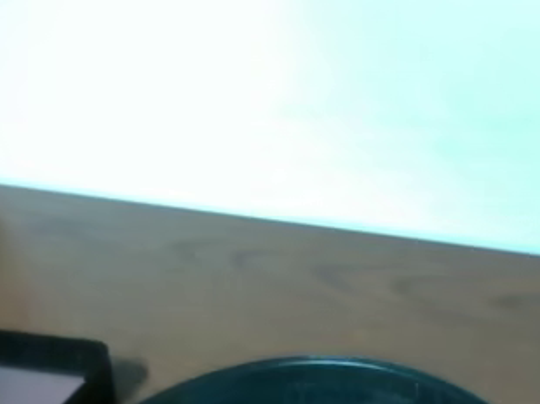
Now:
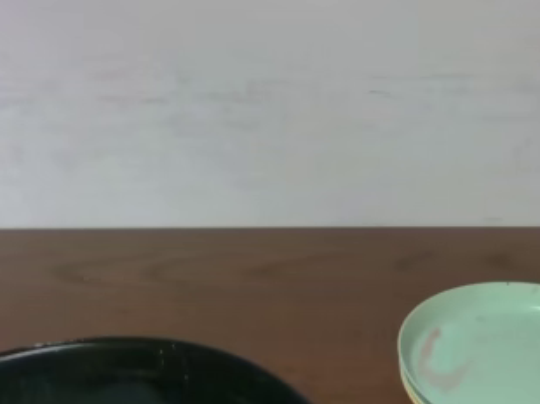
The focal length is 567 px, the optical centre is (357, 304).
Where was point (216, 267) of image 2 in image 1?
[462, 290]
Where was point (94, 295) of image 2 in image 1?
[352, 303]
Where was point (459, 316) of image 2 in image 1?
out of view
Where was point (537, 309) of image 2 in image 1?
out of view
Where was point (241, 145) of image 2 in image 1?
[501, 170]
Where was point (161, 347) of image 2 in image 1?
[417, 377]
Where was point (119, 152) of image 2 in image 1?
[383, 165]
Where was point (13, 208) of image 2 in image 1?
[283, 202]
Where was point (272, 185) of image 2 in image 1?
[525, 211]
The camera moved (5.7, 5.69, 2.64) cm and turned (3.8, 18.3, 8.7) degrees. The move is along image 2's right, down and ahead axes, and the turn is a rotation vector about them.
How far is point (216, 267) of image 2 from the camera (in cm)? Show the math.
Match in image 1: (462, 290)
Lens distortion: small
Without the rotation = (462, 290) rotated by (-3.8, -18.3, -8.7) degrees = (279, 326)
Shift in x = 279 - 216 = 63 px
Pixels from centre = 279 - 357 = -78 px
Depth = (focal length * move right - pixels from centre * move ahead) / shift = (567 * 5.7 - (-78) * 2.64) / 63 = (3231.9 - (-205.92)) / 63 = 3437.82 / 63 = 54.6 cm
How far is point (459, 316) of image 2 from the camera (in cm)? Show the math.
Match in image 1: out of view, so can't triangulate
Depth ~ 40.4 cm
